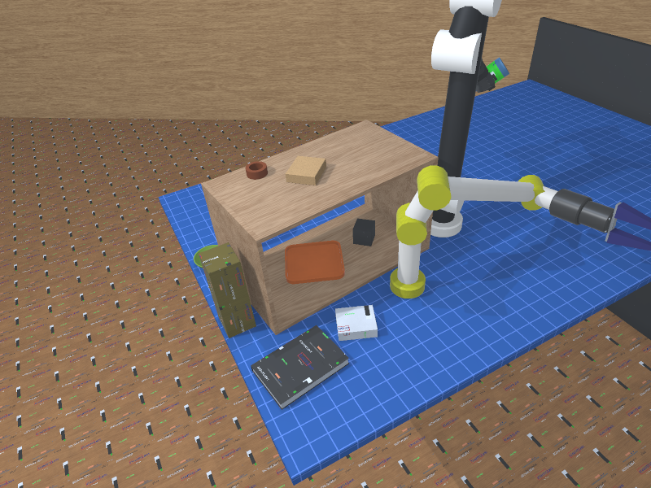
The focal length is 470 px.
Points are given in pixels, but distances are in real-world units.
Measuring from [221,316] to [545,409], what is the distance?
4.594 feet

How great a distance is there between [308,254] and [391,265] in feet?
0.741

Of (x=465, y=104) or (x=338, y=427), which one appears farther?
(x=465, y=104)

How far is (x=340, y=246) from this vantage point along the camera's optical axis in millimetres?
1268

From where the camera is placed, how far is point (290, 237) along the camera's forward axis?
4.404 ft

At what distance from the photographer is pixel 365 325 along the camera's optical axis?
104.3 centimetres

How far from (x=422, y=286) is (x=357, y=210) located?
374 millimetres

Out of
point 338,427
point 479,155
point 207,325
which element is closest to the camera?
point 338,427

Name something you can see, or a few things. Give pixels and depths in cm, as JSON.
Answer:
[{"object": "book", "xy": [299, 366], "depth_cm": 98.2}, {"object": "box", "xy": [356, 323], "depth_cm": 105.0}]

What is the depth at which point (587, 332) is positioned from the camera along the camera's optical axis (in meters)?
2.065

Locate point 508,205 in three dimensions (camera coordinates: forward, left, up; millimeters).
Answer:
(1392, -541, 114)

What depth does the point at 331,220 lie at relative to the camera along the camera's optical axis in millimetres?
1375

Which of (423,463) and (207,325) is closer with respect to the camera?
(423,463)

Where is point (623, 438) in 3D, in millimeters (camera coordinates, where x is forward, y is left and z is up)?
(1697, -1076, -703)

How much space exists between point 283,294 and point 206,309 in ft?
4.182

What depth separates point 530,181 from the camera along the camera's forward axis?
120.5 cm

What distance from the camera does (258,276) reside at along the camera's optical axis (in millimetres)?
990

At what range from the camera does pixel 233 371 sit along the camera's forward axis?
203.1 centimetres
